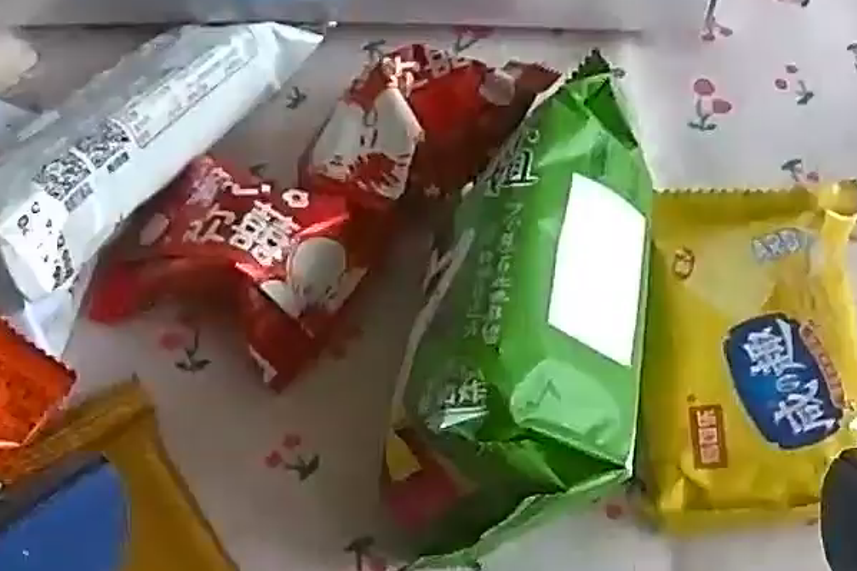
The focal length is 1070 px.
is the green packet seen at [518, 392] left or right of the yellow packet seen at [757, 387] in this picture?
left
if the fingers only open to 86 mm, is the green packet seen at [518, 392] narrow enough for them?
yes
